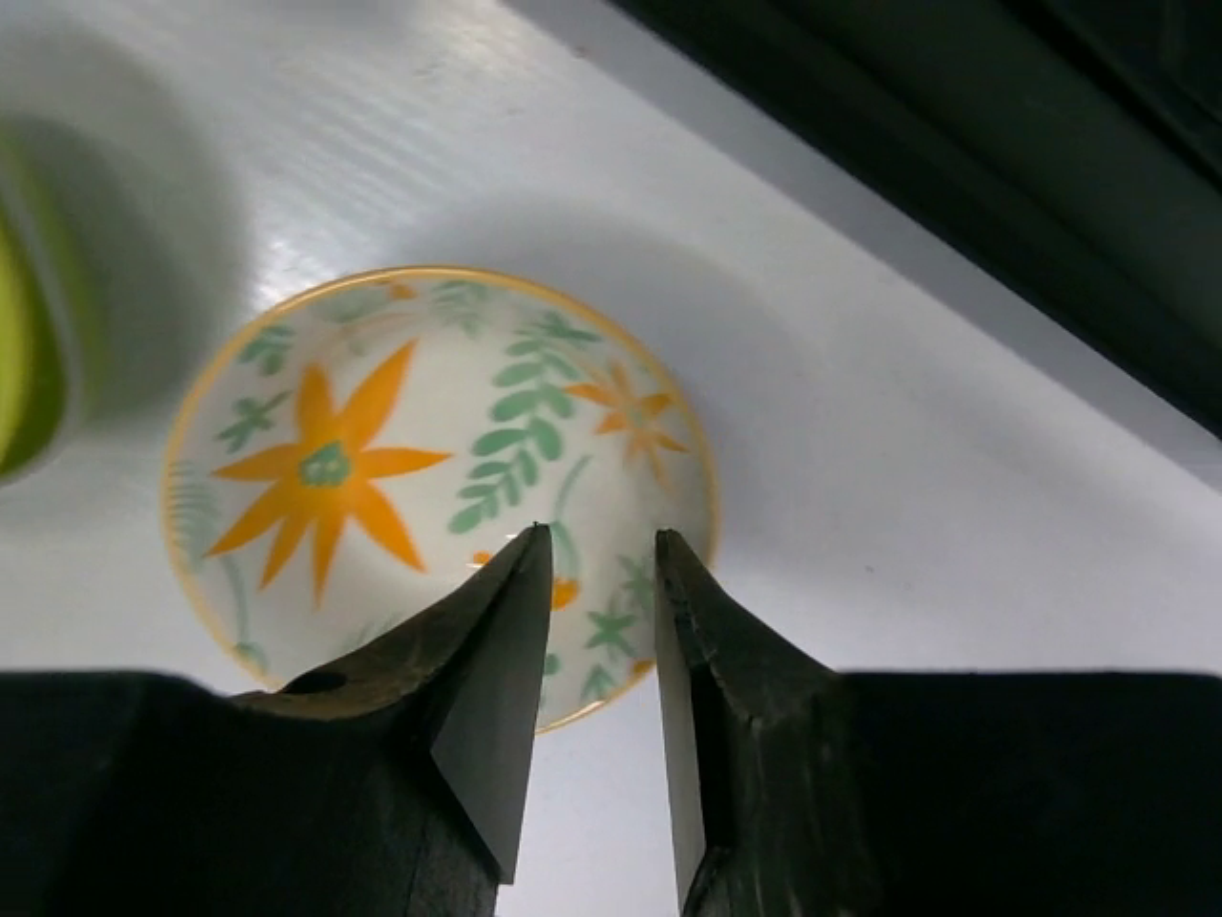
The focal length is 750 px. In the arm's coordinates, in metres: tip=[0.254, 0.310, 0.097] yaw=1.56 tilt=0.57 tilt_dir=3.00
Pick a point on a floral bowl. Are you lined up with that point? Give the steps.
Floral bowl: pixel (379, 430)
Going straight down, the gripper lands at: (591, 457)
Error right in the image ≈ -0.056 m
Error up in the image ≈ 0.008 m
Image right, in the arm's axes = (cos(yaw), sin(yaw)) = (cos(1.56), sin(1.56)) = (0.011, 1.000)
Image up, in the arm's axes = (-sin(yaw), cos(yaw)) = (-1.000, 0.011)
Move = error right × image right + error up × image up = -0.056 × (0.011, 1.000) + 0.008 × (-1.000, 0.011) = (-0.009, -0.056) m
New position = tip + move = (0.254, 0.310) + (-0.009, -0.056) = (0.245, 0.254) m
Distance to move = √((-0.009)² + (-0.056)²) = 0.057 m
Lined up (within 0.02 m)? 0.057 ≥ 0.02, so no
